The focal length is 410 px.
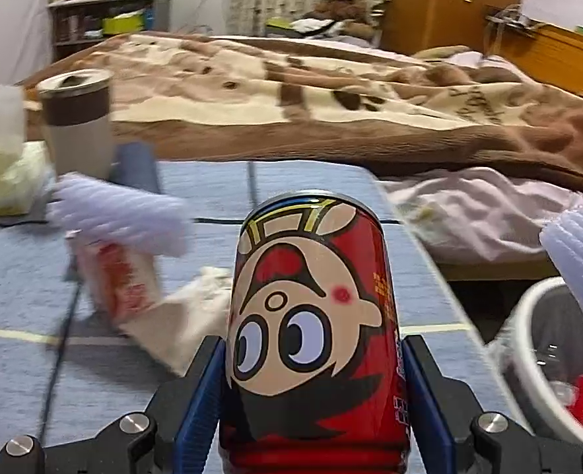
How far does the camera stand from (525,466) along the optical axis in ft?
0.189

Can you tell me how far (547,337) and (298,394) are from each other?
1.368ft

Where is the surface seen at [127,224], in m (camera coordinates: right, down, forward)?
(-0.100, -0.007, 0.233)

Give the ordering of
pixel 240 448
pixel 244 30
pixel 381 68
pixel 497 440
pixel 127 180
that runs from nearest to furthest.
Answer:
1. pixel 497 440
2. pixel 240 448
3. pixel 127 180
4. pixel 381 68
5. pixel 244 30

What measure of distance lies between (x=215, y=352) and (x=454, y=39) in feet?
7.224

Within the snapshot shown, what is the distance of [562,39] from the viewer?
4.395 feet

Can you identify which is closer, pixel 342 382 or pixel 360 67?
pixel 342 382

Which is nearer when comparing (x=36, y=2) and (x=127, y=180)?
(x=127, y=180)

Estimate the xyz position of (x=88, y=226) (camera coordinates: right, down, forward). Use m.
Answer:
(-0.130, -0.007, 0.237)

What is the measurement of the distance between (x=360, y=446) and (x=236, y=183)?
0.407 m

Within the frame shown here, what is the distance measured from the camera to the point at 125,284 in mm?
266

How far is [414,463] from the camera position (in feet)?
0.690

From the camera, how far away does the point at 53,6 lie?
5.901 ft

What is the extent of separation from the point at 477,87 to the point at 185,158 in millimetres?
817

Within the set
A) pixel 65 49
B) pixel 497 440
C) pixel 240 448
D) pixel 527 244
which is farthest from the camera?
pixel 65 49

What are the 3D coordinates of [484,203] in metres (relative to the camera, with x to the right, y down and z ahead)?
(0.342, -0.061, 0.664)

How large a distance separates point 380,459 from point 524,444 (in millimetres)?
34

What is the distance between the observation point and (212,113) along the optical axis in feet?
2.619

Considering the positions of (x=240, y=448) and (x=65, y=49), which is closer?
(x=240, y=448)

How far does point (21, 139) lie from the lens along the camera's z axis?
0.371 meters

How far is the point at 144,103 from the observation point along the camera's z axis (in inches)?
32.02

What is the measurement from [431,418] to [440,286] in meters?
0.287

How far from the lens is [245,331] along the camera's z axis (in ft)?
0.341
